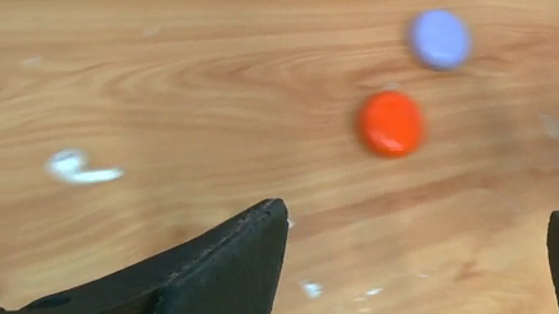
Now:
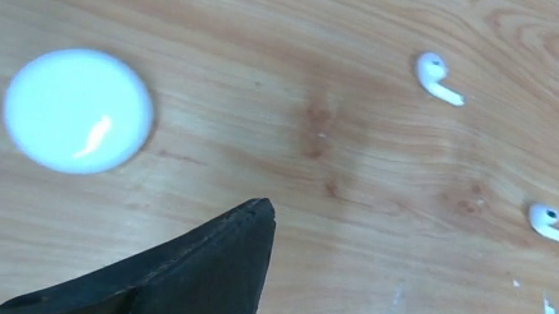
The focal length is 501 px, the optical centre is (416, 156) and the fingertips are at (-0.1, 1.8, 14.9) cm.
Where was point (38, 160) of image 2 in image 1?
out of view
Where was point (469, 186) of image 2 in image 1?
[172, 234]
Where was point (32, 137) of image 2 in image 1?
out of view
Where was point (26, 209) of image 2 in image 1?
out of view
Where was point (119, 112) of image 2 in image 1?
out of view
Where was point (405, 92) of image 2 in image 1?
[54, 196]
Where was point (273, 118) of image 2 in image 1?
out of view
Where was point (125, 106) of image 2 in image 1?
out of view
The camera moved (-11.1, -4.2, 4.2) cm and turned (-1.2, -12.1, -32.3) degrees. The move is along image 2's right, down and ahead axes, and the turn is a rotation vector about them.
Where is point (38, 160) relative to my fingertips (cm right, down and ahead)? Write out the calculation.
Same point in image 1: out of view, so can't triangulate
Depth ≈ 19.0 cm
Right of the camera ≈ -14.6 cm
Down from the camera ≈ 0.1 cm
From the fingertips = (right, down, depth) − fingertips = (-14.6, 0.1, 19.0) − (-0.1, 1.8, 14.9) = (-14.5, -1.7, 4.1) cm
Between the fingers? no
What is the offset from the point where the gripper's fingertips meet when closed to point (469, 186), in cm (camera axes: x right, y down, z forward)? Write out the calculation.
Same point in image 1: (172, 234)
Lens distortion: small
Without the rotation = (172, 234) rotated by (1.2, 12.1, 32.3) degrees = (287, 115)
Disparity in x = 287 − 469 = -182 px
Pixels from centre = 287 − 416 = -129 px
Depth = (focal length × move right − pixels from centre × move ahead) / disparity = (501 × (-11.1) − (-129) × 4.2) / (-182) = (-5561.1 − (-541.8)) / (-182) = -5019.3 / (-182) = 27.6 cm
Right of the camera = (x − centre x) × depth / focal length = (469 − 416) × 27.6 / 501 = 2.9 cm
Down from the camera = (y − centre y) × depth / focal length = (186 − 156) × 27.6 / 501 = 1.7 cm
From the fingertips = (right, down, depth) − fingertips = (2.9, 1.7, 27.6) − (-0.1, 1.8, 14.9) = (3.0, -0.1, 12.7) cm
Between the fingers? no
